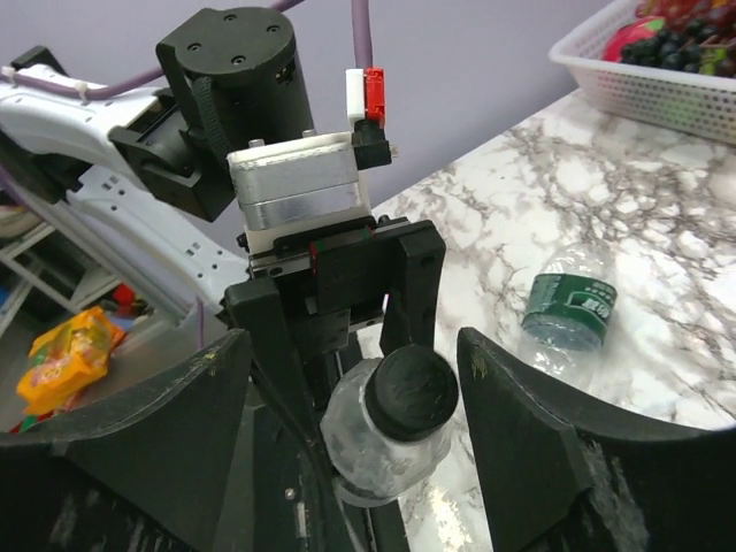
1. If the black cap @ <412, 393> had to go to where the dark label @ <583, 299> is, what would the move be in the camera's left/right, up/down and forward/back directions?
17.8 cm to the right / 2.0 cm up / 25.4 cm forward
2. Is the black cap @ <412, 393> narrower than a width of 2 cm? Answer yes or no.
no
